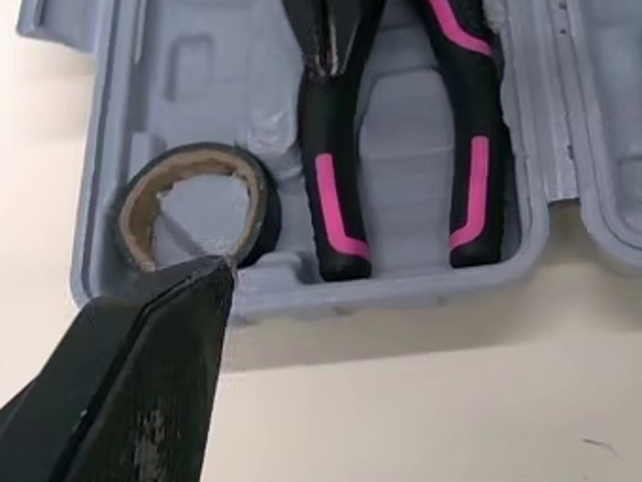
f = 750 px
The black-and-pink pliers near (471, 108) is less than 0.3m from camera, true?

Yep.

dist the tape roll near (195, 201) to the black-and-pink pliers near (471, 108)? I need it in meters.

0.079

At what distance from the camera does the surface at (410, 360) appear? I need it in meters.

0.187

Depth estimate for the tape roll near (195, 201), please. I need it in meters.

0.209

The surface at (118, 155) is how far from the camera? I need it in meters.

0.215

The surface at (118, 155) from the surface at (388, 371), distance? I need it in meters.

0.095

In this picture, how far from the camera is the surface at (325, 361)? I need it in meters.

0.194

